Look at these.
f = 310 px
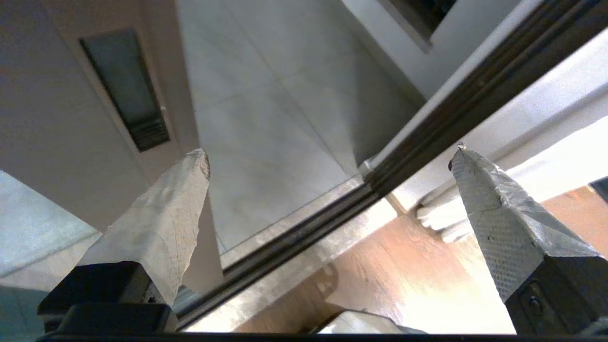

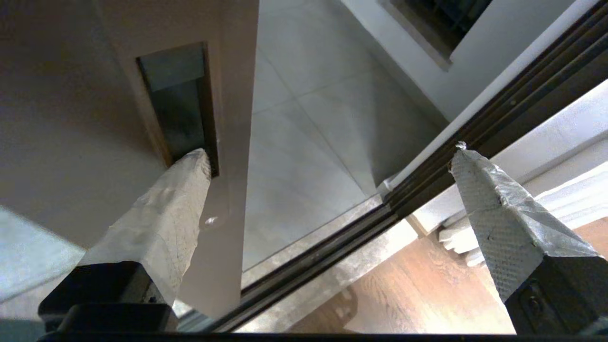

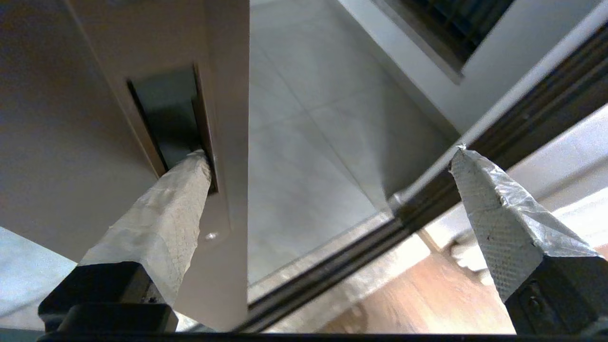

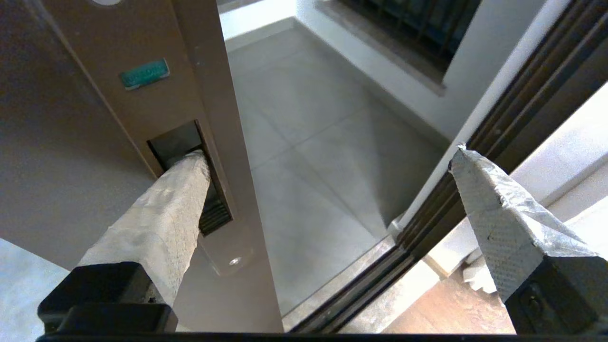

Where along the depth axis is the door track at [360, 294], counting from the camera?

~1152 mm.

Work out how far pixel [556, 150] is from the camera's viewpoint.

~594 mm.

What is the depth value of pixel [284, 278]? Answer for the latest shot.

~1194 mm.

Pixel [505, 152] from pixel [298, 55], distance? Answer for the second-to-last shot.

~1162 mm.

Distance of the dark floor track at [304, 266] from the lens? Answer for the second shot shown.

~1180 mm.

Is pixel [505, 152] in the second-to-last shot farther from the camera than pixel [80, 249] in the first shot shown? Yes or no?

No.

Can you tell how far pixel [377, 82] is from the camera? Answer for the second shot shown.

~1636 mm.

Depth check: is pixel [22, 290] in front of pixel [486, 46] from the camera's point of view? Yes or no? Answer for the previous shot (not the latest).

Yes.

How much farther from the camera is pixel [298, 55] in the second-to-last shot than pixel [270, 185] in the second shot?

340 mm.

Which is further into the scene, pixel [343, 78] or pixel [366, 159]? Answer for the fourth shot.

Pixel [343, 78].

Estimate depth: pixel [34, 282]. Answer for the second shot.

~1033 mm.

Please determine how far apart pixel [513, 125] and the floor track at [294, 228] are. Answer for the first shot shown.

~817 mm.

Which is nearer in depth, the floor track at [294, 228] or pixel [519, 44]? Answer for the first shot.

Pixel [519, 44].

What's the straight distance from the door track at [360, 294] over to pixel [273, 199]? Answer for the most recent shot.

~521 mm.

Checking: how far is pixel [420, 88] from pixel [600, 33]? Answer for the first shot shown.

~1068 mm.

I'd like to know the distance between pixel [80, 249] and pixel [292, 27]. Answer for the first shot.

~1378 mm.

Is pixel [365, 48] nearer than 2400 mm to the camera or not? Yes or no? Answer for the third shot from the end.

Yes.

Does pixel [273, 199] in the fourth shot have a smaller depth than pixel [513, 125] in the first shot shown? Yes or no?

No.

